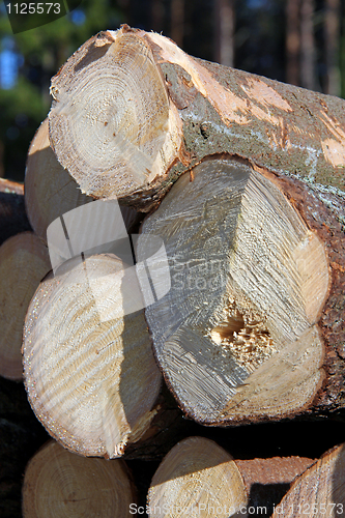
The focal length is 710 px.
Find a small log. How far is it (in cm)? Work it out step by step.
Location: (241, 298)
Edges: (223, 157), (260, 419)
Size in the image = sqrt((260 - 223)^2 + (419 - 157)^2) = 265 px
Actual size: about 30.2 cm
Depth = focal length * actual size / size in the image = 710 * 30.2 / 265 = 80.9 cm
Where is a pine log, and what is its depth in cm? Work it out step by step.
Location: (89, 360)
Edges: (75, 258), (104, 455)
Size in the image = sqrt((104 - 75)^2 + (455 - 258)^2) = 199 px
Actual size: about 26.2 cm
Depth = focal length * actual size / size in the image = 710 * 26.2 / 199 = 93.5 cm
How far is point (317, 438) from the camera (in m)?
1.040
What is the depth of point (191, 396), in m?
0.854
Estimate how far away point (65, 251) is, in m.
0.998
